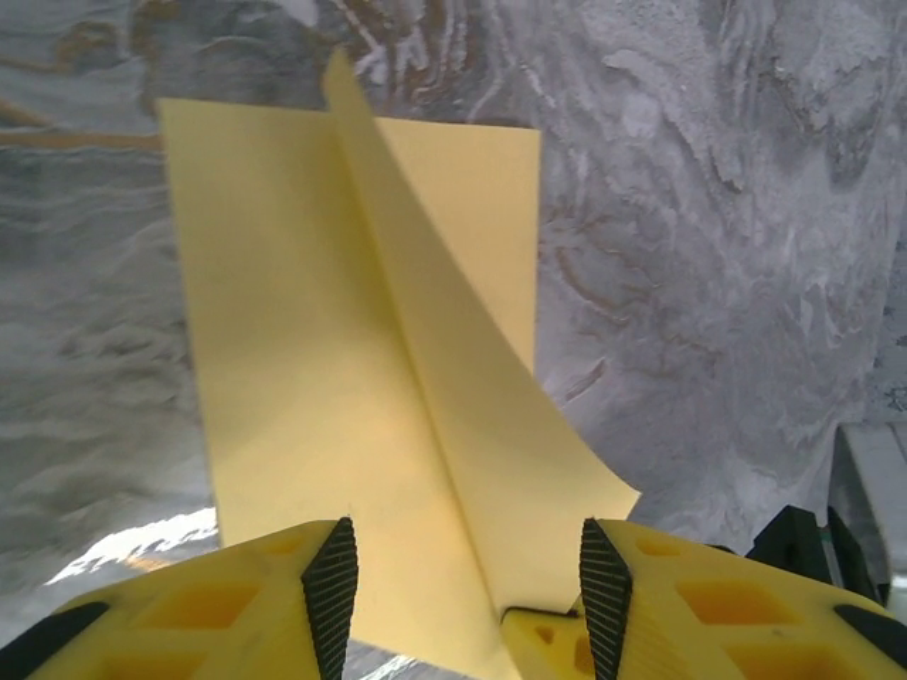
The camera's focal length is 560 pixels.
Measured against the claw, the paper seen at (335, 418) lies left.
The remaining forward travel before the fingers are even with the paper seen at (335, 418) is 0.038 m.
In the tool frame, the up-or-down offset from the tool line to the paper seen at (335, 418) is 0.001 m up.
